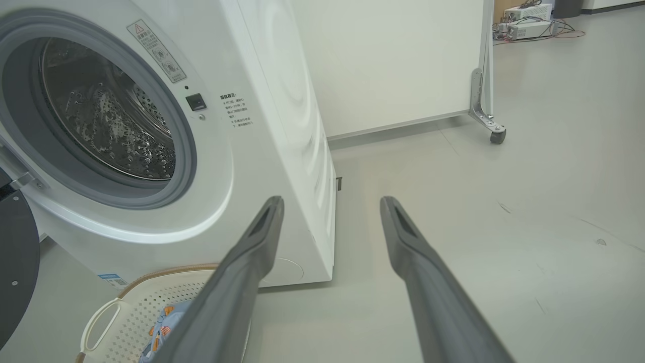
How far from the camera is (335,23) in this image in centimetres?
78.8

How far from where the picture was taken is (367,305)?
0.51 metres

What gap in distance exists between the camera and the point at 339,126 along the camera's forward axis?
3.278 feet

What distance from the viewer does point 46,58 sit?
0.38 metres

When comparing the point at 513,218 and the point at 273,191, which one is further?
the point at 513,218

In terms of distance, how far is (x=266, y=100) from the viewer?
0.34 meters

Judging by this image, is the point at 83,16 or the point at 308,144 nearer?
the point at 83,16

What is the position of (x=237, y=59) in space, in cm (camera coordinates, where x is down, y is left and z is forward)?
(-14.2, 9.9, 29.3)

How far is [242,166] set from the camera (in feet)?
1.23

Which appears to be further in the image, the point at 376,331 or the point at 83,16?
the point at 376,331

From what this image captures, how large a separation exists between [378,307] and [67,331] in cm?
84.0

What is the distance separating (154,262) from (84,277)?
1.738 feet

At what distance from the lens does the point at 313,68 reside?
871 millimetres

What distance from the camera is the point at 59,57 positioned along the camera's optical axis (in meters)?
0.40

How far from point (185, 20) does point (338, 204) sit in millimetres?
620

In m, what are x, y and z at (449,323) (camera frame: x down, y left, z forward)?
(0.035, -0.031, 0.058)

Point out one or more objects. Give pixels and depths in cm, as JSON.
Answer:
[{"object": "white panel", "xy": [393, 65], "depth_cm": 85.7}]

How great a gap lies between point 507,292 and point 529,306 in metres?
0.04
